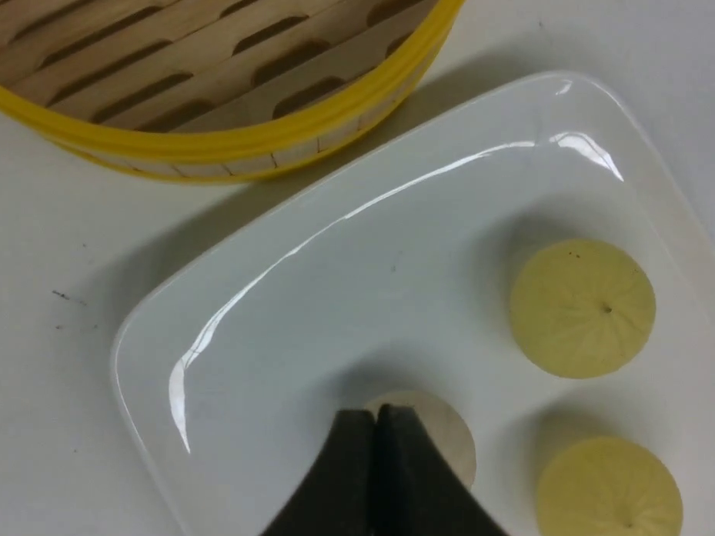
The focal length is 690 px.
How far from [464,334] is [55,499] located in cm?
18.1

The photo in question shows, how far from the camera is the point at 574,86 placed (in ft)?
0.910

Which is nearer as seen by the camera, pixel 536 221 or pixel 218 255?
pixel 218 255

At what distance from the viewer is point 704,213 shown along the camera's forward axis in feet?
0.999

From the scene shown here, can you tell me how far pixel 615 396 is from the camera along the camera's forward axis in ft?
0.963

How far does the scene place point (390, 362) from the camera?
28.9cm

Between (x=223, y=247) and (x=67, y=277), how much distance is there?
0.233ft

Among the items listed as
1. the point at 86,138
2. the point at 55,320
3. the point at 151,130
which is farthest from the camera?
the point at 55,320

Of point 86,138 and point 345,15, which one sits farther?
point 345,15

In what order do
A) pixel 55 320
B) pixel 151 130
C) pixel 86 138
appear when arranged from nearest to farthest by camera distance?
pixel 86 138
pixel 151 130
pixel 55 320

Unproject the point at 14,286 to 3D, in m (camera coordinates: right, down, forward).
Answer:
(-0.141, 0.008, 0.284)

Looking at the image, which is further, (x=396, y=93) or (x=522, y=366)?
(x=522, y=366)

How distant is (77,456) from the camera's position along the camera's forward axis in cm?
28.3

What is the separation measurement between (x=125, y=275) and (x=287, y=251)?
69mm

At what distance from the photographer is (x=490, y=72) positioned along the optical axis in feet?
0.984

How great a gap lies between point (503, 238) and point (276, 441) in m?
0.127

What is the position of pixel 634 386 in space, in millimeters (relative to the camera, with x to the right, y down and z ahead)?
(116, 50, 294)

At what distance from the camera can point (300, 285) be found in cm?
28.6

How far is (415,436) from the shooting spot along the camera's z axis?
0.103 m

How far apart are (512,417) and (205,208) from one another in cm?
15.5

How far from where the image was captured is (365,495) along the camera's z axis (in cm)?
8.8

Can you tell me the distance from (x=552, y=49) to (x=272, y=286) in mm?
157

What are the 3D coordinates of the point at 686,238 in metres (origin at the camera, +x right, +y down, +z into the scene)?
(0.134, -0.012, 0.288)
